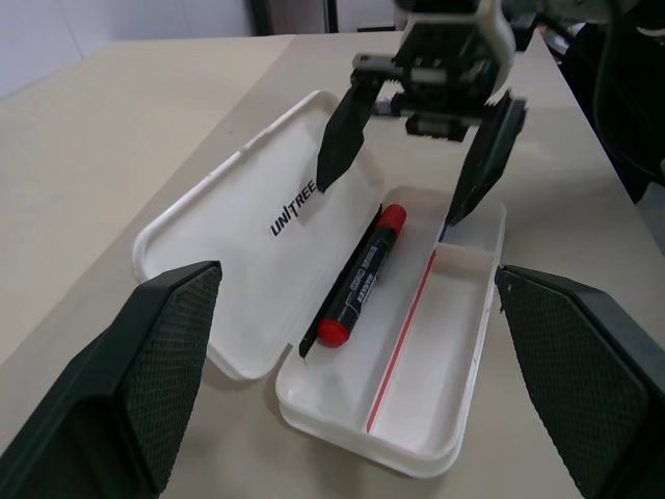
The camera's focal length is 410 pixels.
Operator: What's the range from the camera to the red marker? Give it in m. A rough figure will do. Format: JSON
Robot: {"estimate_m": 0.22}
